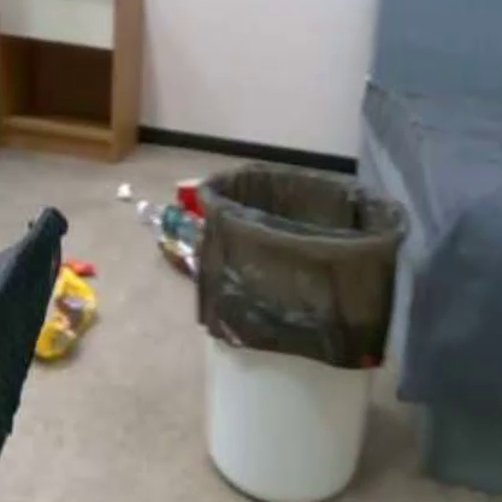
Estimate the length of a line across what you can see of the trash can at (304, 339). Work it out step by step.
Actual size ≈ 20.6 cm
Endpoints: (200, 322), (383, 352)
Apparent size = √((383 − 200)² + (352 − 322)²) = 185 px
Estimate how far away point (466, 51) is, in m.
1.833
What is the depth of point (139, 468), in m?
0.702
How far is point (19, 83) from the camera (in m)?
1.886
